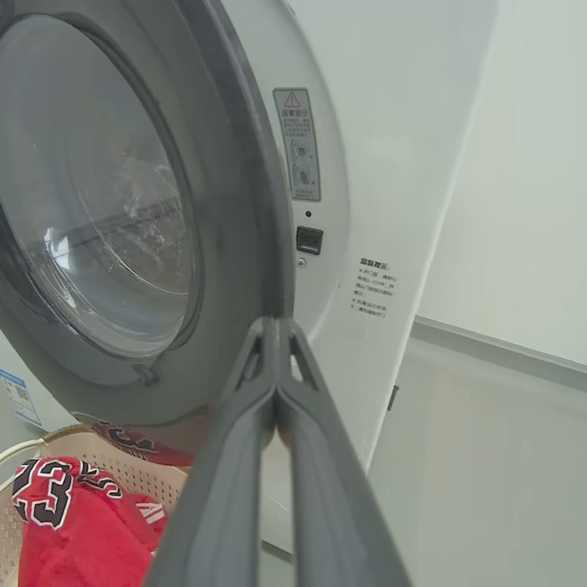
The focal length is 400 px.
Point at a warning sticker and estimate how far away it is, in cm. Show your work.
Pixel: (291, 99)
Opposite edges: (290, 89), (310, 199)
Apparent size = √((310 - 290)² + (199 - 89)²) = 112 px
Actual size ≈ 7.3 cm
Depth = focal length × actual size / apparent size = 400 × 7.3 / 112 = 26.1 cm
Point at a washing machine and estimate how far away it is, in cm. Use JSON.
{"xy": [193, 149], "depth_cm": 20.1}
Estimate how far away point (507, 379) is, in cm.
85.8
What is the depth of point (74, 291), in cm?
45.0
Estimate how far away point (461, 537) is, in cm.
55.7
